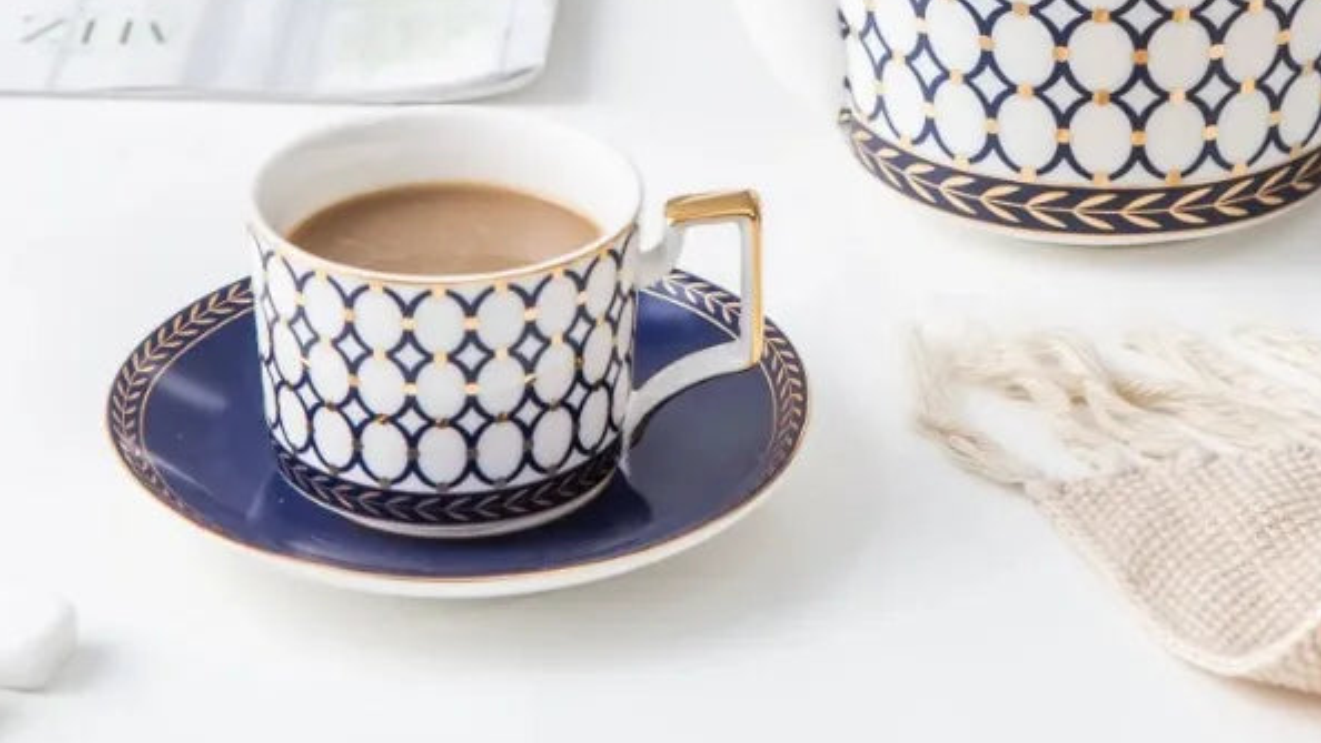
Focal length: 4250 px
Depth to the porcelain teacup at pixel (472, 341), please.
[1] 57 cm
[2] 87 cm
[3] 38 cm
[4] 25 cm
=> 2
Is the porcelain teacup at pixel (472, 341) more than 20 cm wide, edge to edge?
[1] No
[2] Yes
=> 1
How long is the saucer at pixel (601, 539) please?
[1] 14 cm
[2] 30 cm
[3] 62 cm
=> 1
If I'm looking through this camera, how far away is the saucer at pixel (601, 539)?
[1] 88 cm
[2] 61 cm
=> 1
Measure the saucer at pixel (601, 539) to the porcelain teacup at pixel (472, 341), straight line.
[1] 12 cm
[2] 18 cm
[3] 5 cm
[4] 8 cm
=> 3
